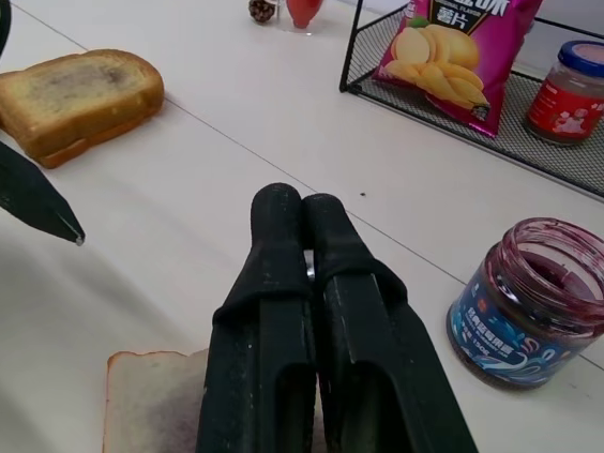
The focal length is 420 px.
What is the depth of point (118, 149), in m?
0.34
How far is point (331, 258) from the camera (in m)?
0.07
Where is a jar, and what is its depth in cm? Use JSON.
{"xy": [535, 299], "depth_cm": 18.5}
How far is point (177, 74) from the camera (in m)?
0.45
